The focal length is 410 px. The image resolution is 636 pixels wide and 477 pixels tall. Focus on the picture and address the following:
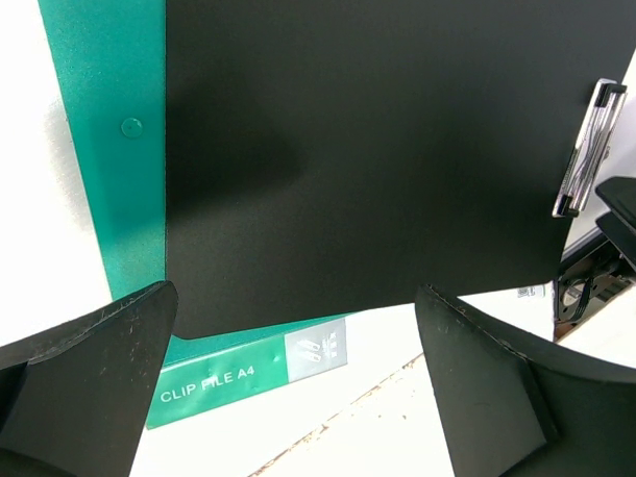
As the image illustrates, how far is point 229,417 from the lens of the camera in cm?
26.7

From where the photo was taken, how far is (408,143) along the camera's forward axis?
0.738 ft

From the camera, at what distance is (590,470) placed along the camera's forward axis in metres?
0.062

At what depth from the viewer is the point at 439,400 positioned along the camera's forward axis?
123mm

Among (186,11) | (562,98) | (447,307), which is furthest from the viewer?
(562,98)

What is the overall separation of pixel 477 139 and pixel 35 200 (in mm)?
232

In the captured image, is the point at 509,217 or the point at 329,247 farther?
the point at 509,217

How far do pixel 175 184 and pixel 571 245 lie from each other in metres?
0.343

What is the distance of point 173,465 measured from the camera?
10.38 inches

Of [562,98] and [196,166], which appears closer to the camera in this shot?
[196,166]

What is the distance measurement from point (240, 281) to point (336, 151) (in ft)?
0.274

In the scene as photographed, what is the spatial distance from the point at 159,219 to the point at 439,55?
0.163 metres

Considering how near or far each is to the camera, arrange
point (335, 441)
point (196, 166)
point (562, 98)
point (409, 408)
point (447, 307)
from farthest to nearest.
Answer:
point (409, 408)
point (335, 441)
point (562, 98)
point (196, 166)
point (447, 307)

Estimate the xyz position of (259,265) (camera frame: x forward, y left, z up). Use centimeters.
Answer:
(21.4, 3.1, -1.4)

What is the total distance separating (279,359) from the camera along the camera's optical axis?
0.245m

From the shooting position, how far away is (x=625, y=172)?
346mm

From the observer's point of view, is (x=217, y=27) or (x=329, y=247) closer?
(x=217, y=27)

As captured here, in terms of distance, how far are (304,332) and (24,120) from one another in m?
0.174

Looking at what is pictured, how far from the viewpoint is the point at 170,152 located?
0.172 metres

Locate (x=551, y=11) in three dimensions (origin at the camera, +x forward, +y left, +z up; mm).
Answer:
(235, -134, 130)

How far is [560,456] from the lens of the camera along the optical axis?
66mm

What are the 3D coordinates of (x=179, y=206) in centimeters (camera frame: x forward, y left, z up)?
(18.3, 6.2, 1.4)

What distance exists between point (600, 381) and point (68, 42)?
17.8 cm
